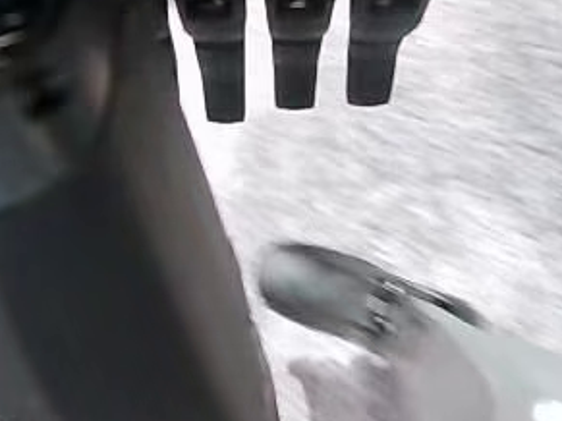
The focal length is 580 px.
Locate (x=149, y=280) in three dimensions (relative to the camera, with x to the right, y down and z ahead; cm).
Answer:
(-1.5, 0.8, 6.8)

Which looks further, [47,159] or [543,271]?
[543,271]

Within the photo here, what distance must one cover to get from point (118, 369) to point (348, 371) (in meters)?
0.48

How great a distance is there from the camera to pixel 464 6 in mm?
566

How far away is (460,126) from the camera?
0.55 metres

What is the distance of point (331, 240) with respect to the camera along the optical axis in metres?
0.54

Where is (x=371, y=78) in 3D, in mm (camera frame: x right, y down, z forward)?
(23, -35, 151)

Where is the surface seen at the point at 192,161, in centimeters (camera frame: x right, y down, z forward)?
(-1.1, -0.6, 7.3)

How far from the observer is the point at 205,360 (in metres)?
0.08

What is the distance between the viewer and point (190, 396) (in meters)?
0.08

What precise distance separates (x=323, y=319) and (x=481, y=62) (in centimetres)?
28.4

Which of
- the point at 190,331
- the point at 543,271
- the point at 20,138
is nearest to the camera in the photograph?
the point at 20,138

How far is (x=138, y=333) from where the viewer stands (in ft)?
0.23

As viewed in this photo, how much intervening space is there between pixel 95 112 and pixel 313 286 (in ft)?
1.52

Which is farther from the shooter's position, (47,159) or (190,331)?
(190,331)

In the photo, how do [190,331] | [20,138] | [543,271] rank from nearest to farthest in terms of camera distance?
[20,138]
[190,331]
[543,271]

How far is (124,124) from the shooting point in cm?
6.0

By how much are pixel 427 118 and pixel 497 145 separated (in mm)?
66

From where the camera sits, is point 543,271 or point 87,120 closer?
point 87,120

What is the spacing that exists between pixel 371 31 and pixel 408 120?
17.32 inches

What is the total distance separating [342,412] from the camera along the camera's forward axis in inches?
20.31

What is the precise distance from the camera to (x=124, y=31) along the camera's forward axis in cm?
5.9

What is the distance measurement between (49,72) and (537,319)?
1.790 ft
